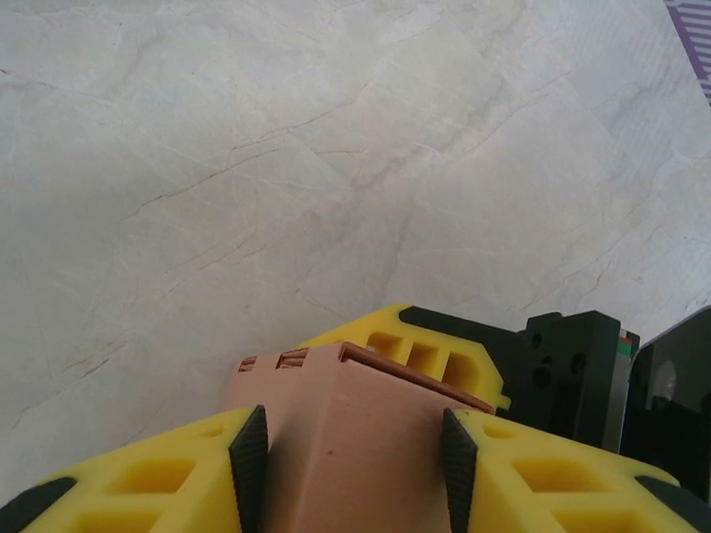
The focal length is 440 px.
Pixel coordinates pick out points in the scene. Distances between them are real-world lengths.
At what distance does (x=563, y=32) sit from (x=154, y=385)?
38.2cm

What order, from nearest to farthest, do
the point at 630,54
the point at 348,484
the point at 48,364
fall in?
1. the point at 348,484
2. the point at 48,364
3. the point at 630,54

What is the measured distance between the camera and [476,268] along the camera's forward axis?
0.24m

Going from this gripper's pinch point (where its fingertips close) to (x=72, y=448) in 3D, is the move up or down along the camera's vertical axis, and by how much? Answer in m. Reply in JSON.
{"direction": "down", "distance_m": 0.024}

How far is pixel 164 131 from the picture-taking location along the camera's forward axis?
0.18 metres

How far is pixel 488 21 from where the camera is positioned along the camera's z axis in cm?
29.8

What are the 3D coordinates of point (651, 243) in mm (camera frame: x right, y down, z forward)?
(239, -19, 341)

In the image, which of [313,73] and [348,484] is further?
[313,73]

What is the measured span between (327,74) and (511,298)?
16.0 cm

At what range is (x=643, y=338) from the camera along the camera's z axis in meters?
0.31

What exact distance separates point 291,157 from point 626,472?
0.17 m

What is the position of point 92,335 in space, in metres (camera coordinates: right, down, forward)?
(-0.089, 0.024, 0.150)

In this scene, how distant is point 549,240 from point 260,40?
0.680ft

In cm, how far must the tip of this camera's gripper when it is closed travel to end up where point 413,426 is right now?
1.4

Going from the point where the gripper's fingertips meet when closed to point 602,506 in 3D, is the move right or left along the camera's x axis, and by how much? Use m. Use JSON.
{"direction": "right", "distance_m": 0.032}

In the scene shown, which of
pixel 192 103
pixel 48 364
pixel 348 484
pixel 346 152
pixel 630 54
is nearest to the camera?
pixel 348 484

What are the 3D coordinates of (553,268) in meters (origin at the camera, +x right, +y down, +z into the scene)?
(0.130, 0.000, 0.277)

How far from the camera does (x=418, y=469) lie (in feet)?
0.28

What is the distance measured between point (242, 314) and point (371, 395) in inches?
4.10

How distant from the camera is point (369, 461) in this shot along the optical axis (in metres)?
0.08

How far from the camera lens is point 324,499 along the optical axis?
76 millimetres

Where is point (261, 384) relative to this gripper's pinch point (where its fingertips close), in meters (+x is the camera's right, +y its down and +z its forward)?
(-0.025, -0.003, 0.029)

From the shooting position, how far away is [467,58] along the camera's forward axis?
0.912 ft

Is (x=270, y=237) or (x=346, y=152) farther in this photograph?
(x=346, y=152)

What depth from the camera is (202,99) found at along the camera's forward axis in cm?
18.7

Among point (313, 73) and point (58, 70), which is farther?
point (313, 73)
